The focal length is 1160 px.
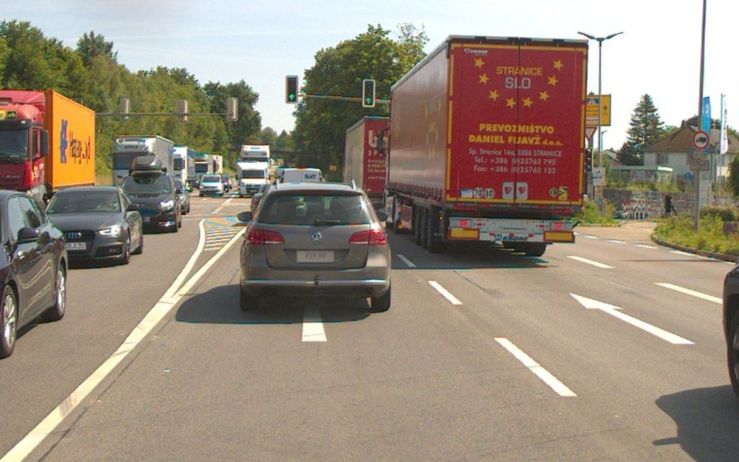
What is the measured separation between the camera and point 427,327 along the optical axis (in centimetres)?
1226

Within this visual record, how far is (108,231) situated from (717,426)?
50.4ft

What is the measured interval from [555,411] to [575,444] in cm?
85

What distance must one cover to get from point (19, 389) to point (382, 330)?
13.8 feet

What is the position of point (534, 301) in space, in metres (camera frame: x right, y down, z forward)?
(2.09, 0.85, 14.92)

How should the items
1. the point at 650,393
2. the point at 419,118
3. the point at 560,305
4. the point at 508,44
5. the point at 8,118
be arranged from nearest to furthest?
the point at 650,393 < the point at 560,305 < the point at 508,44 < the point at 419,118 < the point at 8,118

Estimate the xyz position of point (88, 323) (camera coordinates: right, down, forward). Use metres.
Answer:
(-3.04, 0.96, 12.56)

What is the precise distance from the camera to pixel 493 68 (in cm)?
2096

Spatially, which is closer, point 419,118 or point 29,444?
point 29,444

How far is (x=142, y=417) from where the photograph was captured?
24.8ft

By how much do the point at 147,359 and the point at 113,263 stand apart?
40.2 ft

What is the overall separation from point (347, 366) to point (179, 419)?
7.98 ft

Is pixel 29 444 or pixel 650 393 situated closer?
pixel 29 444

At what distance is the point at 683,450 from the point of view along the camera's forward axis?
6.89 meters

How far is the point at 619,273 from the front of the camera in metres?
20.0

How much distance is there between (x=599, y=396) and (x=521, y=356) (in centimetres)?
183

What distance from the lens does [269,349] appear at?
1082 cm

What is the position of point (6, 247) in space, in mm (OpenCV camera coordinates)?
(-3408, 146, 10833)

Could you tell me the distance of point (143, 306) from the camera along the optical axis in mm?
14181

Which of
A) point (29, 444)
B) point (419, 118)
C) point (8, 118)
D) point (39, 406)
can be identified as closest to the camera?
point (29, 444)

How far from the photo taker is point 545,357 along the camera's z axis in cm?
1030

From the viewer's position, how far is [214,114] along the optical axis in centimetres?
6864
